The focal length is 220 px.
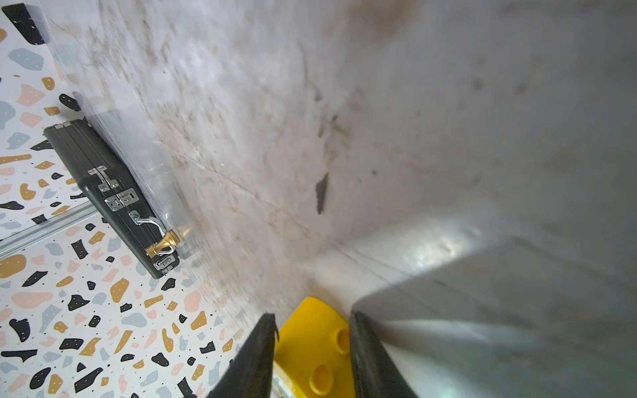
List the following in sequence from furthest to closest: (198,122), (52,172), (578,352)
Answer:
(52,172) > (198,122) > (578,352)

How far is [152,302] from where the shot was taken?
704mm

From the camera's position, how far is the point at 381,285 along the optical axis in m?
0.074

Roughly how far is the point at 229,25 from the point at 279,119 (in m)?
0.027

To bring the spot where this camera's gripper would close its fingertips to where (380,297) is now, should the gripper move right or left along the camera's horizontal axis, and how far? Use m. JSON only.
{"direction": "right", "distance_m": 0.023}

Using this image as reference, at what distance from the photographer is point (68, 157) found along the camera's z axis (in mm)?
368

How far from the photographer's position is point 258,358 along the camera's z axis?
69 mm

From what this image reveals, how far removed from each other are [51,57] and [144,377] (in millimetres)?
755

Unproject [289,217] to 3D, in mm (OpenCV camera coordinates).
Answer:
(-10, 8, 93)

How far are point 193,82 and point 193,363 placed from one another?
2.862 feet

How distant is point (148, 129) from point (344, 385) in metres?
0.201

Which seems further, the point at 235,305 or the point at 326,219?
the point at 235,305

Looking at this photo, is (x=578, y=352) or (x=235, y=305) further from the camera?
(x=235, y=305)

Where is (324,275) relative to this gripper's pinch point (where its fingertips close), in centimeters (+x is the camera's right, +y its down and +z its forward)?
(0.4, -1.9, 0.2)

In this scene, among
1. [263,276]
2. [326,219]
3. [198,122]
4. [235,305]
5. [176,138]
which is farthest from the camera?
[235,305]

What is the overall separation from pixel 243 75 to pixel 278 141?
2.1 cm

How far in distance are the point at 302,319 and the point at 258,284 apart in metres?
0.086

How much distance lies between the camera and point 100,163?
36.7cm

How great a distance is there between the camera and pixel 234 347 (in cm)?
76.1

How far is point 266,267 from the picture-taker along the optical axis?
0.472 feet

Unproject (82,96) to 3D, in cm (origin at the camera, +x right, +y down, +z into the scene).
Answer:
(-34.1, -13.9, 32.7)

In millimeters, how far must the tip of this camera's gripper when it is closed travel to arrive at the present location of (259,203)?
55

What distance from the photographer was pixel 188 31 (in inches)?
3.00

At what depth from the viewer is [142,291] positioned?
703 mm

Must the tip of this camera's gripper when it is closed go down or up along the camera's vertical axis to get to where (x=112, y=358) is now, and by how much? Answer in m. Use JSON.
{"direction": "down", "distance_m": 0.372}

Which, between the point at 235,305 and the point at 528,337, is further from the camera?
the point at 235,305

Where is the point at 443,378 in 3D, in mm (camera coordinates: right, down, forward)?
(45, 58, 77)
